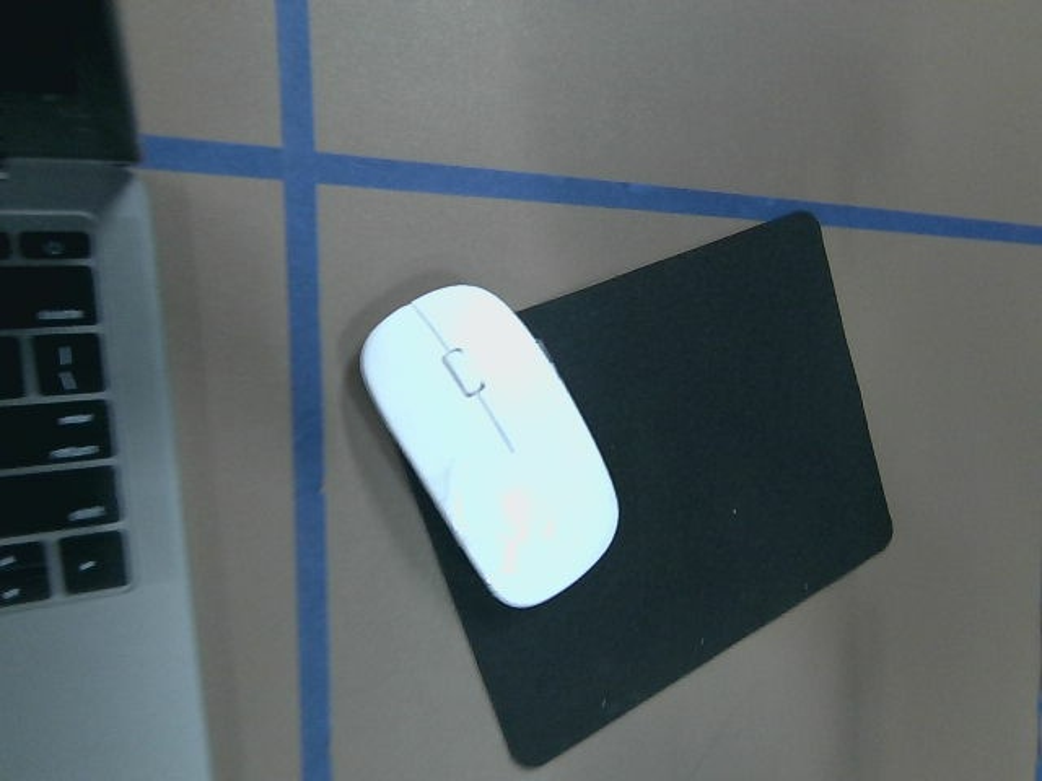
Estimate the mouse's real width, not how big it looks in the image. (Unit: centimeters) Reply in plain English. Close to 5.8 cm.
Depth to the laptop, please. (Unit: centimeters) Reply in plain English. About 21.0 cm.
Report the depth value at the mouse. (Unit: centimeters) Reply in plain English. 24.5 cm.
